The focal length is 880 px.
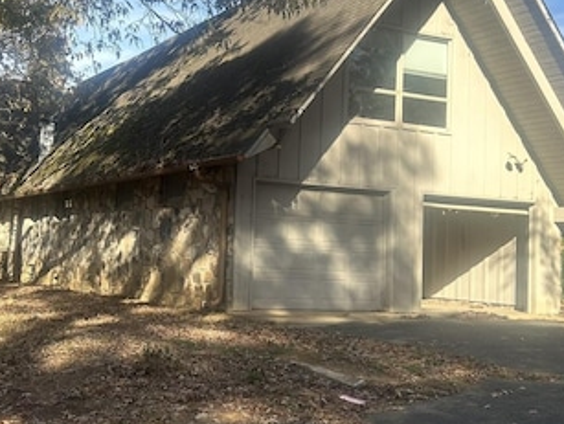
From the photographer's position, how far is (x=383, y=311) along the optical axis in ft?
51.9

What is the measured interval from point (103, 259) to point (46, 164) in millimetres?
4598

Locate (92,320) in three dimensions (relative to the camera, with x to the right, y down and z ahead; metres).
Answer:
(-2.61, 1.50, 12.06)

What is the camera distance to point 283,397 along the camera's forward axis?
7.93 metres

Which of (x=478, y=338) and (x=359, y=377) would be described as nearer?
(x=359, y=377)

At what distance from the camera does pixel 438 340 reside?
12.1 m

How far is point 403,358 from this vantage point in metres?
10.3

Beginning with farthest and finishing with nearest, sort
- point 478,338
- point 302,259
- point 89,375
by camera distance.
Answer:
1. point 302,259
2. point 478,338
3. point 89,375

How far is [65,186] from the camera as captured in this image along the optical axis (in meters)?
18.3

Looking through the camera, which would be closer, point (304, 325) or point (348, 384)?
point (348, 384)

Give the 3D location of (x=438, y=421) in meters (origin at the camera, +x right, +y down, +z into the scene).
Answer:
(1.27, 1.73, 7.60)

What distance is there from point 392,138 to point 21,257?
1112 centimetres

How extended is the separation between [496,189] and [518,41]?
9.35 ft

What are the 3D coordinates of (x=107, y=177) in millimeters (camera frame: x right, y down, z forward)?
(-3260, -650, 16296)

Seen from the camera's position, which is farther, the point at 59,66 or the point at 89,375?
the point at 59,66

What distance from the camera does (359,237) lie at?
1578 centimetres

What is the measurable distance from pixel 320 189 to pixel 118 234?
15.0 feet

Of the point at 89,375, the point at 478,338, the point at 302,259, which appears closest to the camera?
the point at 89,375

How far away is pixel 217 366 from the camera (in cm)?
881

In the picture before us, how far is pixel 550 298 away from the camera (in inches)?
715

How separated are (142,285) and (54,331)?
554cm

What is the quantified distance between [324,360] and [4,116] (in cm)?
1853

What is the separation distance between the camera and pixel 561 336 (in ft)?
43.6
